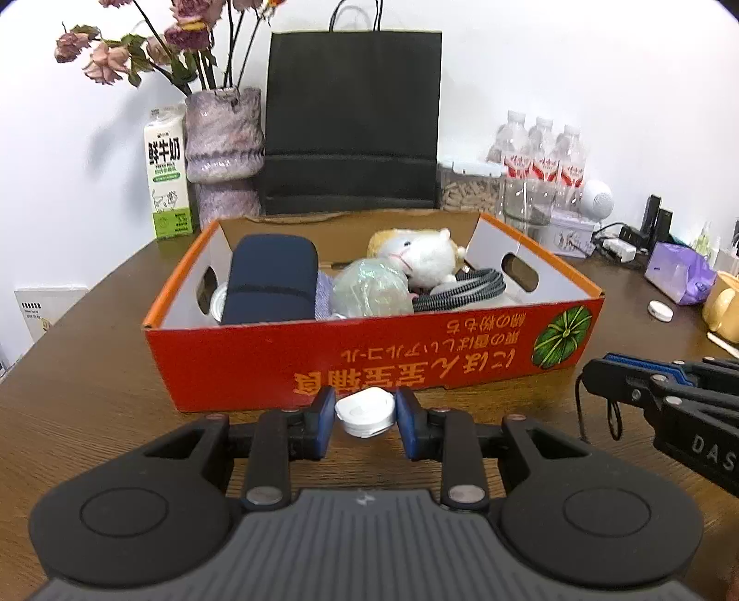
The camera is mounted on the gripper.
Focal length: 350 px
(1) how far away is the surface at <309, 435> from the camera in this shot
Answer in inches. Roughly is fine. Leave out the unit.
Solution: 4
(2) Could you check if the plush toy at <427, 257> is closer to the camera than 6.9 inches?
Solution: No.
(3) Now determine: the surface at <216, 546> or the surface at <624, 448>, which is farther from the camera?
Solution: surface at <624, 448>
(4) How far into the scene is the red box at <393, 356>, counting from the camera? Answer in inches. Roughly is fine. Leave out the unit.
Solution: 8
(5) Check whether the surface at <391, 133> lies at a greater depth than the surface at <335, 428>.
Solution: Yes.
